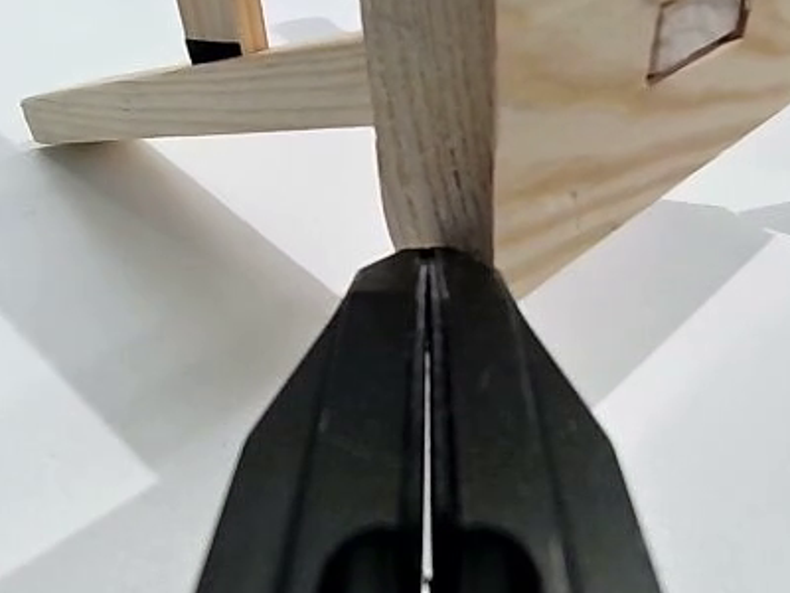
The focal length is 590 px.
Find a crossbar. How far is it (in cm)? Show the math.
Location: (198, 91)
Endpoints: (191, 65), (202, 135)
Size in pixels = √((202 - 191)² + (135 - 65)²) = 71 px
True size ≈ 2.0 cm
Depth = focal length · true size / size in pixels = 590 · 2.0 / 71 = 16.6 cm
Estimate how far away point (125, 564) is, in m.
0.13
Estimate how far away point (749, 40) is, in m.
0.12
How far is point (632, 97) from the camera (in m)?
0.10
